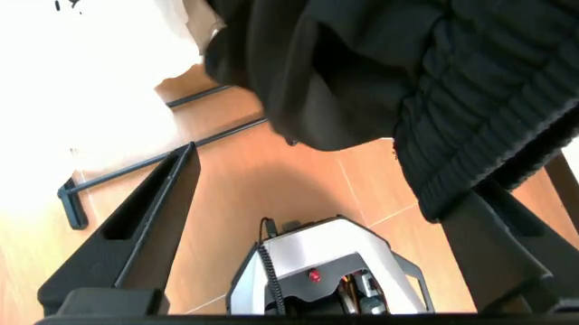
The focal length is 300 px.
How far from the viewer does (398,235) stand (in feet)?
3.658

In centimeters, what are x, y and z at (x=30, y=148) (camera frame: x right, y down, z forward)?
(-25.9, -1.5, 29.7)

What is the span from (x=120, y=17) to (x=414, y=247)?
3.730ft

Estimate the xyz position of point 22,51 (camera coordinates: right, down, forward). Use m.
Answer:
(-0.252, -0.106, 0.281)

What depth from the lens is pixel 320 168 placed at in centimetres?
110.0

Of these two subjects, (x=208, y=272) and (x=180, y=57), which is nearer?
(x=180, y=57)

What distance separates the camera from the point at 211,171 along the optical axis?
41.31 inches

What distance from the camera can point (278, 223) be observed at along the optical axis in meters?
1.053

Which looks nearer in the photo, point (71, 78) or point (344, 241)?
point (71, 78)

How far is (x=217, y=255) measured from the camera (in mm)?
1019

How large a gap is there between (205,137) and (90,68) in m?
0.685

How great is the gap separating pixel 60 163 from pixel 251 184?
746mm

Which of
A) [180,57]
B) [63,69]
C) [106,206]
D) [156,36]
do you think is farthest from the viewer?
[106,206]

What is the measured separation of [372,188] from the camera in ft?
3.679

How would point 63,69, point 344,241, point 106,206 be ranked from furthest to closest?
point 106,206
point 344,241
point 63,69

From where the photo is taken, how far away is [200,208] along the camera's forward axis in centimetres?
103.0

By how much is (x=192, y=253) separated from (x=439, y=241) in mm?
923

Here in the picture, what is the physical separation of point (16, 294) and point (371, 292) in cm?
107.7

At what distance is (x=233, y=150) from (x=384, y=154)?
1.895 ft

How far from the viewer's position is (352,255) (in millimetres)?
795

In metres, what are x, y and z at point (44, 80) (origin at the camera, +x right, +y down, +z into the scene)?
(-0.263, -0.090, 0.320)

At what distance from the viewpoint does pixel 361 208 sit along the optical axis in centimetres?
110.3

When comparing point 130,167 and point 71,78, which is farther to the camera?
point 130,167
